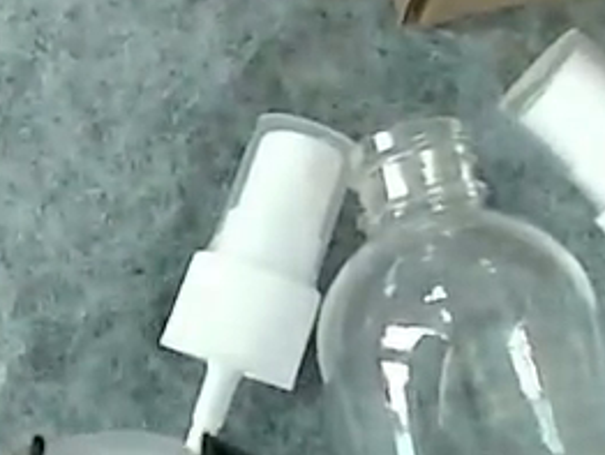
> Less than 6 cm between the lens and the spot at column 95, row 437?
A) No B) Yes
A
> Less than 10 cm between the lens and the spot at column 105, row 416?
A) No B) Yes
A
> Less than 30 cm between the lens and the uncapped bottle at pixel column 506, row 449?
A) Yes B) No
A
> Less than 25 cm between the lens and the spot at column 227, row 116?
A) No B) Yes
B
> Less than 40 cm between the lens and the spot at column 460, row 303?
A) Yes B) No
A
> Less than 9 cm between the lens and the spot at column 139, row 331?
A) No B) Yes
A
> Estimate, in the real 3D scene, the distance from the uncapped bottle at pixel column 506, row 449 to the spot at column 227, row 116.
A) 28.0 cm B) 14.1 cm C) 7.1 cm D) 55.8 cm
C
